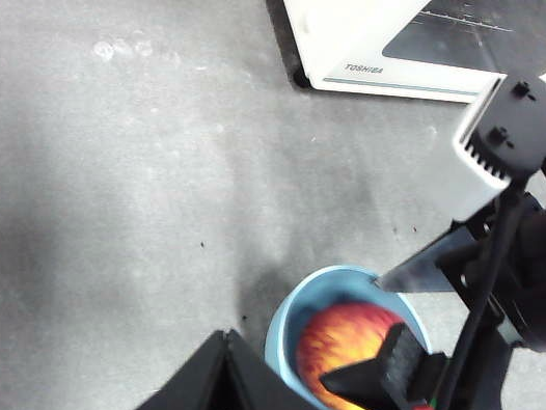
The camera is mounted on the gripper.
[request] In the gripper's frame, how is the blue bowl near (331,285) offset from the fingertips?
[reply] right: 7.1 centimetres, down: 6.4 centimetres and forward: 18.6 centimetres
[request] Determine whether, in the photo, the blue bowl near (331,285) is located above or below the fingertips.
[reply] above
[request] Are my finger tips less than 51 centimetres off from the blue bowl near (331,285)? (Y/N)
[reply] Y
